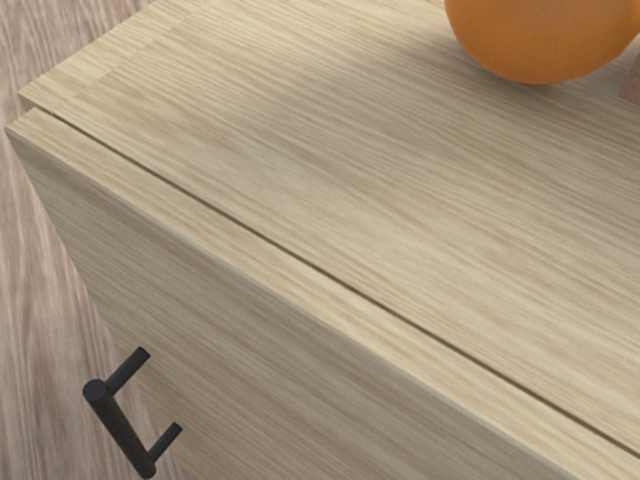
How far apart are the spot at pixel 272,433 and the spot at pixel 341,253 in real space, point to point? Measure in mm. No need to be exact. 124 millimetres
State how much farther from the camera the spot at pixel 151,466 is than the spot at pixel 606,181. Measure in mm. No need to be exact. 171 millimetres
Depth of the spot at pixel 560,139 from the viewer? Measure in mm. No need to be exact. 216 millimetres
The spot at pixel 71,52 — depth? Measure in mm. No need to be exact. 832 millimetres
